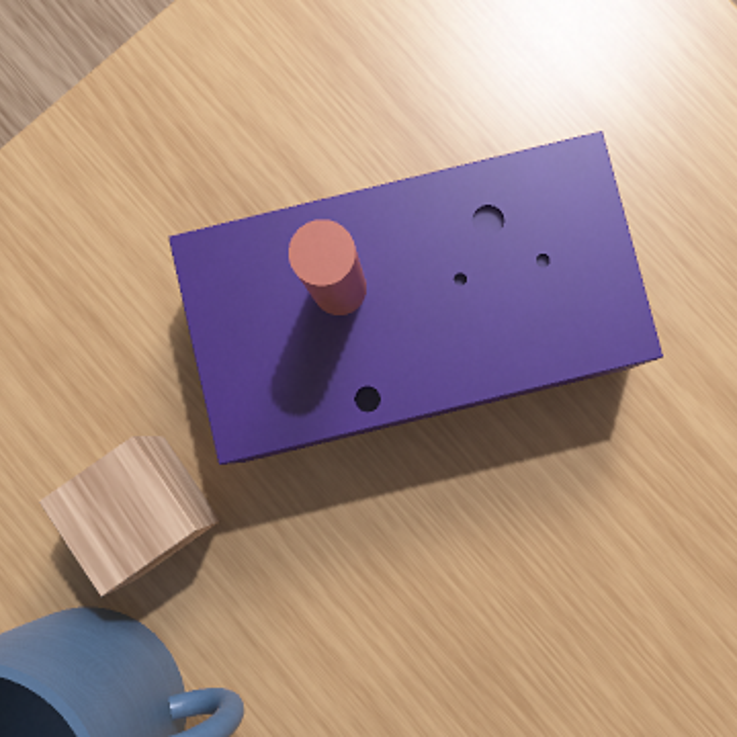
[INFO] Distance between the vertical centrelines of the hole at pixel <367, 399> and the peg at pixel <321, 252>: 4.4 centimeters
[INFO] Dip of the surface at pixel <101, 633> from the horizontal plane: 88°
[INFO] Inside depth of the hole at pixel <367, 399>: 1.5 centimeters
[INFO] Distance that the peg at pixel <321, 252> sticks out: 6.5 centimeters
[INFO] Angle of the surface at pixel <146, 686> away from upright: 1°
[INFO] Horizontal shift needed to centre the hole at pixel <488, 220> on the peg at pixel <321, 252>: 6.3 centimeters
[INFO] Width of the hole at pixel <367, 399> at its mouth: 1.0 centimeters
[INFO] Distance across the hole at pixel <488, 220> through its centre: 1.2 centimeters
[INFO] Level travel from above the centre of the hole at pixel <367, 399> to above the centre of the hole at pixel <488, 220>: 8.3 centimeters
